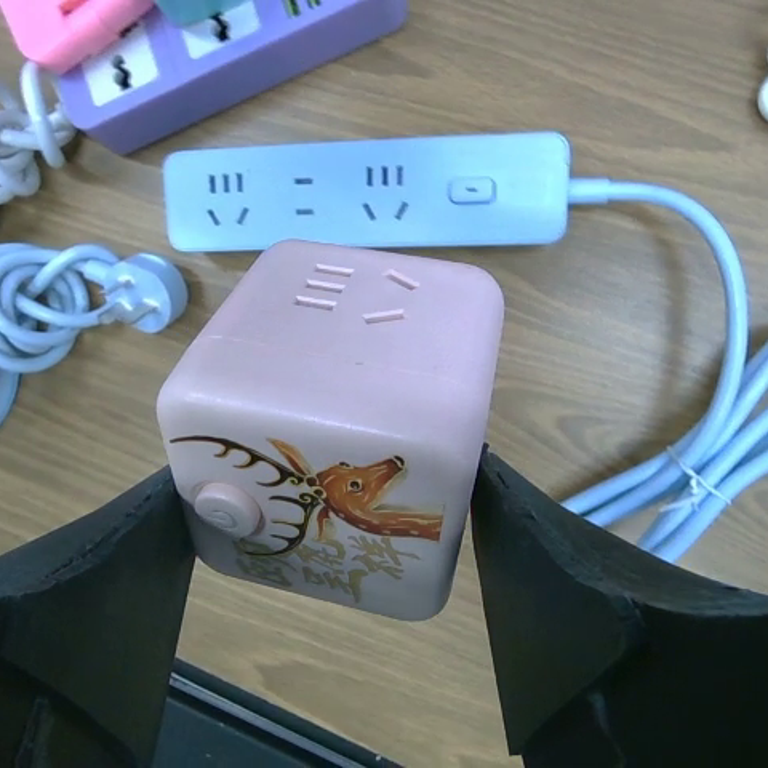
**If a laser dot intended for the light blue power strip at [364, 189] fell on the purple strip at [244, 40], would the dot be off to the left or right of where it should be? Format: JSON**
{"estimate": "left"}

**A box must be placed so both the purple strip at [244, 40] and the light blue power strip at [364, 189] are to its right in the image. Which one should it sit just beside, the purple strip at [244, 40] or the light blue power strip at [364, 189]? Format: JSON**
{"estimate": "the purple strip"}

